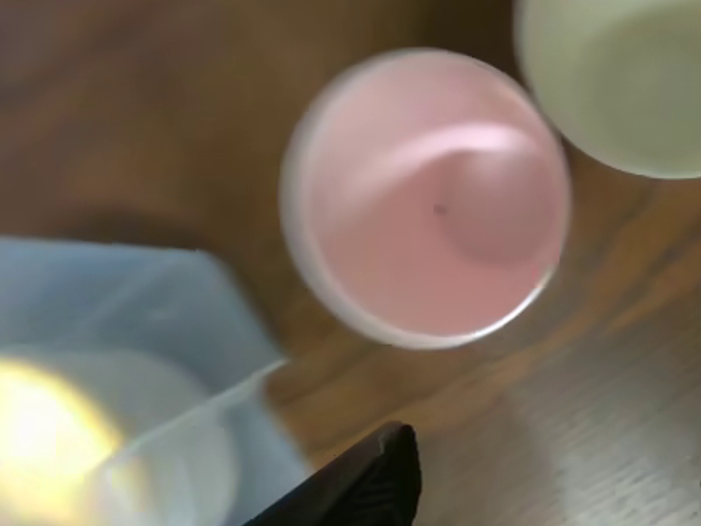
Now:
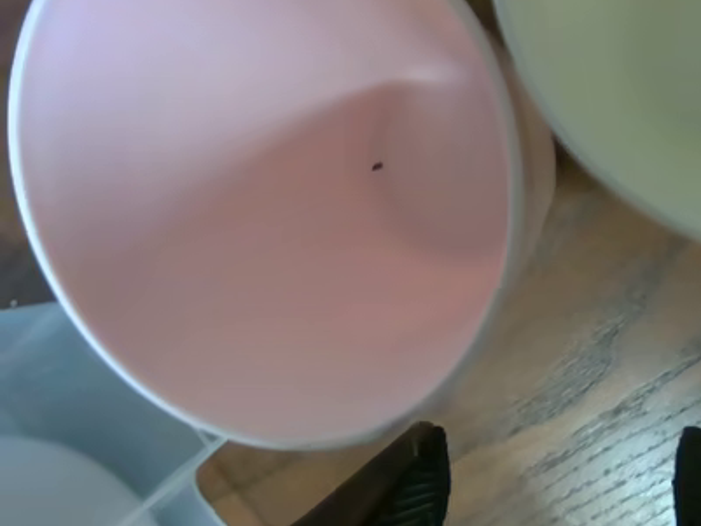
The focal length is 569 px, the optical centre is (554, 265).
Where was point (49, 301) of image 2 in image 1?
[167, 248]
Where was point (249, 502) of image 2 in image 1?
[297, 409]
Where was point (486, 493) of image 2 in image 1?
[480, 402]
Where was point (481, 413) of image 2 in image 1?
[481, 340]
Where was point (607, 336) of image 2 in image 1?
[573, 286]
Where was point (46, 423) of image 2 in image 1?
[155, 336]
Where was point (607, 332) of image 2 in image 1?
[573, 284]
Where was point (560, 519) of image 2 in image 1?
[532, 423]
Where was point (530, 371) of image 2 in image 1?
hidden
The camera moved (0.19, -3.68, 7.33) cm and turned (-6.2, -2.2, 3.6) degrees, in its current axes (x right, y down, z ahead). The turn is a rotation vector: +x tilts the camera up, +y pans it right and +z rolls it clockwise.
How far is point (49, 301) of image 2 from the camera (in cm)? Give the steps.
Same point in image 1: (167, 248)
Lens distortion: small
Corrected for the turn = (167, 248) rotated by (6.2, 2.2, -3.6) degrees = (193, 211)
Shift in x = 193 − 49 = 144 px
Pixels from centre = 193 − 554 = -361 px
Depth = (focal length × move right − pixels from centre × move ahead) ÷ shift = (569 × 0.19 − (-361) × 7.33) ÷ 144 = (108.11 − (-2646.13)) ÷ 144 = 2754.24 ÷ 144 = 19.1 cm
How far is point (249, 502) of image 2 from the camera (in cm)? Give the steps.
Same point in image 1: (297, 409)
Lens distortion: small
Corrected for the turn = (297, 409) rotated by (6.2, 2.2, -3.6) degrees = (335, 358)
Shift in y = 358 − 502 = -144 px
Pixels from centre = 358 − 265 = 93 px
Depth = (focal length × move down − pixels from centre × move ahead) ÷ shift = (569 × (-3.68) − 93 × 7.33) ÷ (-144) = (-2093.92 − 681.69) ÷ (-144) = -2775.61 ÷ (-144) = 19.3 cm
